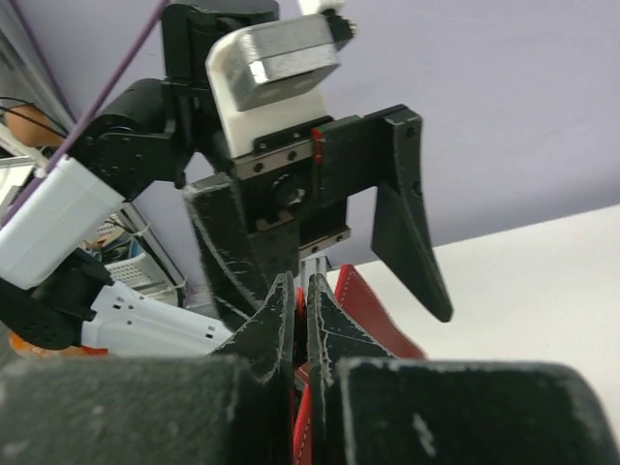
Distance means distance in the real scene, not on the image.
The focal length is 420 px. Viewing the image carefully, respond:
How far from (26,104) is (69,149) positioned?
39.3 centimetres

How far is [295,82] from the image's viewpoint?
18.5 cm

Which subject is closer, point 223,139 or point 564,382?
point 564,382

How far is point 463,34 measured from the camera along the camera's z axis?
56.0 cm

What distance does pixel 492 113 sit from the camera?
2.066 feet

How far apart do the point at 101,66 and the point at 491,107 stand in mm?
570

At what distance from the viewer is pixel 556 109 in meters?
0.624

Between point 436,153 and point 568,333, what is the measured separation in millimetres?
318

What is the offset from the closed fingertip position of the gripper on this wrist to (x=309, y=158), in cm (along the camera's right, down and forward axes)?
(0.2, -5.7, 7.5)

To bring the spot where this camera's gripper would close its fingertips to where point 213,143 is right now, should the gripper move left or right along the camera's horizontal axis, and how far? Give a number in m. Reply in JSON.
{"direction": "left", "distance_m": 0.061}

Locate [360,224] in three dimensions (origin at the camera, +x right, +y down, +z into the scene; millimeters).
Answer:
(92, -15, 760)

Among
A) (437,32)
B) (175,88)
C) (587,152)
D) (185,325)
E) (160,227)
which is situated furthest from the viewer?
(160,227)

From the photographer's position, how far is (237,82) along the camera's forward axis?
0.184m

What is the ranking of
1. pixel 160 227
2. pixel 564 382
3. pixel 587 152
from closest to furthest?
pixel 564 382 → pixel 587 152 → pixel 160 227

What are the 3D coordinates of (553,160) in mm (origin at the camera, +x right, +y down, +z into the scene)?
(394, -117, 675)

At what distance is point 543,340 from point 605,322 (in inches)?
3.21

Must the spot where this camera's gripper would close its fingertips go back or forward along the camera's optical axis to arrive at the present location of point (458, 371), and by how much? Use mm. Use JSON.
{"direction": "back", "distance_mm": 116}

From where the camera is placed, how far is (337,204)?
0.890 ft

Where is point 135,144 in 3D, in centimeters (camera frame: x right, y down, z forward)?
(-11.7, -5.9, 28.0)

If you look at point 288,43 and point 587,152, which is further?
point 587,152

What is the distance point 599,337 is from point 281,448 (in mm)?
604

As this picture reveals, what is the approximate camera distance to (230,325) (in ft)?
0.815

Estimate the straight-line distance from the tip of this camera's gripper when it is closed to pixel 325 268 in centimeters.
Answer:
64.1

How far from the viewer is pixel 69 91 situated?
613 millimetres

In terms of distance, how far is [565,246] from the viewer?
652 millimetres

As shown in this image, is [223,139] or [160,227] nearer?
[223,139]

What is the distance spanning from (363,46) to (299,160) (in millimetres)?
419
